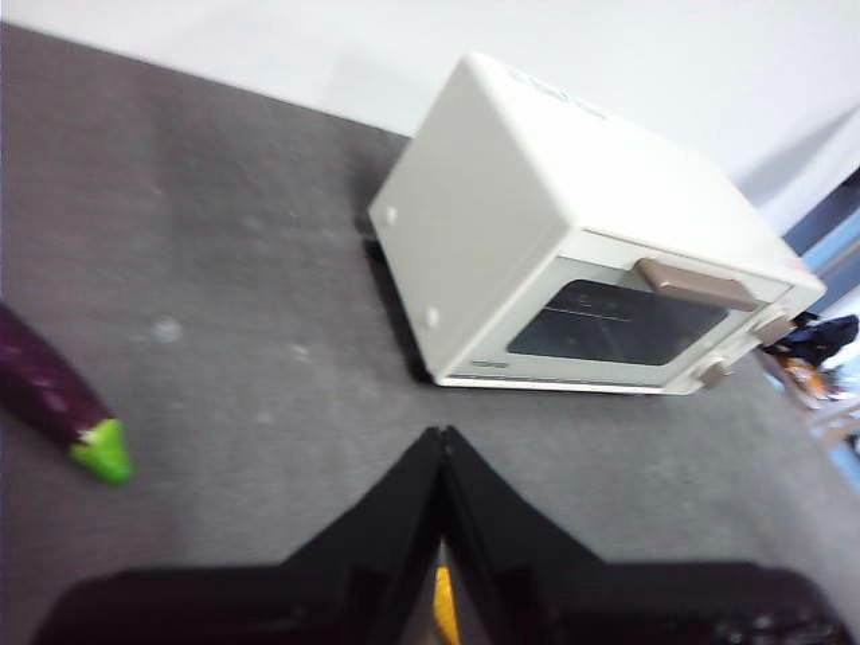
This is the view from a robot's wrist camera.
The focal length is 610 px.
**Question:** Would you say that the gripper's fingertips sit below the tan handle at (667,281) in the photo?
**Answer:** Yes.

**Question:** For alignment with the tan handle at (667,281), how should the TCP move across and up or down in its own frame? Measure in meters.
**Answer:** Go 0.155 m right and 0.049 m down.

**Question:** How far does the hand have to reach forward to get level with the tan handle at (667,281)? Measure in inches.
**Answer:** 11.7 in more.

